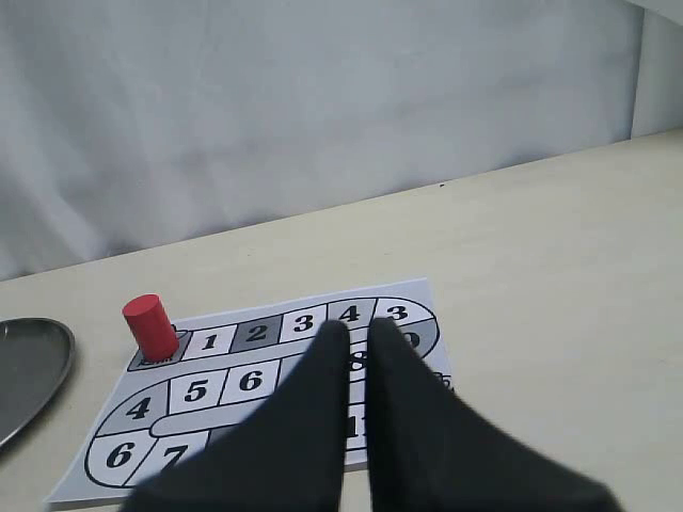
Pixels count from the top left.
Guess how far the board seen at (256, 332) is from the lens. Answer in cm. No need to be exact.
51 cm.
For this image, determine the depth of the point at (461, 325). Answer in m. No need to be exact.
0.45 m.
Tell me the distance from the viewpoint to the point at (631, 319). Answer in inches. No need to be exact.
16 in.
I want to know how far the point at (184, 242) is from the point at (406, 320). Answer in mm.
388 mm.
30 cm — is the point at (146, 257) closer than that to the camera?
No.
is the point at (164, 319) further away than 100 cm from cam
No.
